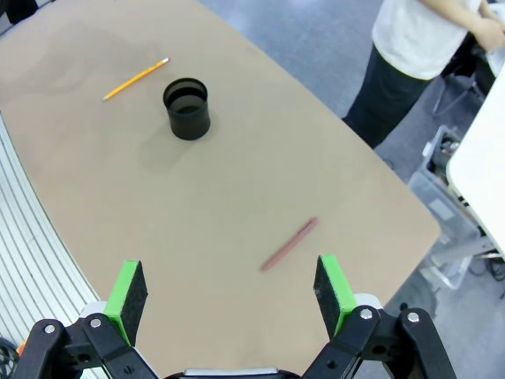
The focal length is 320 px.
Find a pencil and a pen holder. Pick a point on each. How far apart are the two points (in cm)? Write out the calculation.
Pencil: pixel (314, 220), depth ≈ 57.4 cm
Pen holder: pixel (184, 98), depth ≈ 61.2 cm
Gap in the image plane ≈ 33.7 cm
Depth gap = 61.2 − 57.4 = 3.8 cm
Distance = √(gap in the image plane² + depth gap²) = √(33.7² + 3.8²) = 33.9 cm
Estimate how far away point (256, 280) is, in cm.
54.0
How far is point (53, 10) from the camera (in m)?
0.82
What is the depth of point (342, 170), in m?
0.61
